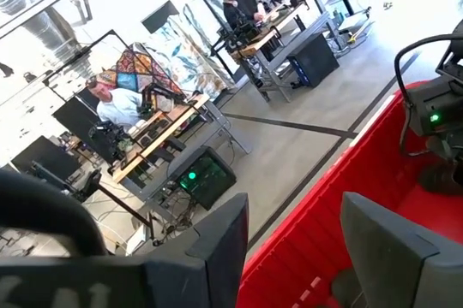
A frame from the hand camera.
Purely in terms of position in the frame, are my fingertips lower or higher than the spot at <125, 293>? higher
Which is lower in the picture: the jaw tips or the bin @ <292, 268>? the bin @ <292, 268>
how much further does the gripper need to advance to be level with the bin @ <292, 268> 30.3 cm
